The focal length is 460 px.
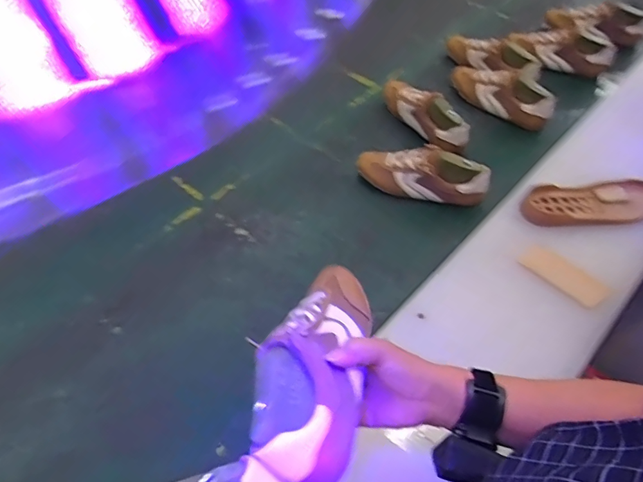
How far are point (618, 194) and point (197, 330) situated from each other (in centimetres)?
78.9

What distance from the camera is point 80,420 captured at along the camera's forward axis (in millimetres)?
633

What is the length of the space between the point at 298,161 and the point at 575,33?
2.532ft

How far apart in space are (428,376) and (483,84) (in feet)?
2.90

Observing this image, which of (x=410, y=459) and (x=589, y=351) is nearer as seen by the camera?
(x=410, y=459)

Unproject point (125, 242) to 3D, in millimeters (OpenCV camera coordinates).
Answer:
(-346, 3, 808)

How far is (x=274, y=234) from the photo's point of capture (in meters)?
0.87

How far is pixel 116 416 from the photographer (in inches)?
25.22

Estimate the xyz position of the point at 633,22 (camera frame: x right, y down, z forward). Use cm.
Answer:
(83.1, -58.1, 121.8)

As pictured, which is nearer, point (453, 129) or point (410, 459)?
point (410, 459)

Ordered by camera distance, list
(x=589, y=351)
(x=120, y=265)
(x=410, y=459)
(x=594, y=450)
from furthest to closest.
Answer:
(x=120, y=265)
(x=589, y=351)
(x=410, y=459)
(x=594, y=450)

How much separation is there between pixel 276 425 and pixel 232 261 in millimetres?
469

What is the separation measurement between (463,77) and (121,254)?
2.904 feet

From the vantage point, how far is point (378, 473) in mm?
557

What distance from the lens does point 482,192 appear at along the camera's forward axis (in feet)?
2.87

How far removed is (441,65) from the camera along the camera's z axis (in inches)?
46.55

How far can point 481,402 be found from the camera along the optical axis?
1.350 ft

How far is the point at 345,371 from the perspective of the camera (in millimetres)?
422

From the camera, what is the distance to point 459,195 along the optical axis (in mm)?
886

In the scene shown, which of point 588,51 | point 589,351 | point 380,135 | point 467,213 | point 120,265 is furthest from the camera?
point 588,51

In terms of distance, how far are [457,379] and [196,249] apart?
1.778 ft

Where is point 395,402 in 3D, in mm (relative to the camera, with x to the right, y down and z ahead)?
(69, 150, 424)

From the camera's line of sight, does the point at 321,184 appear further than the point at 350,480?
Yes
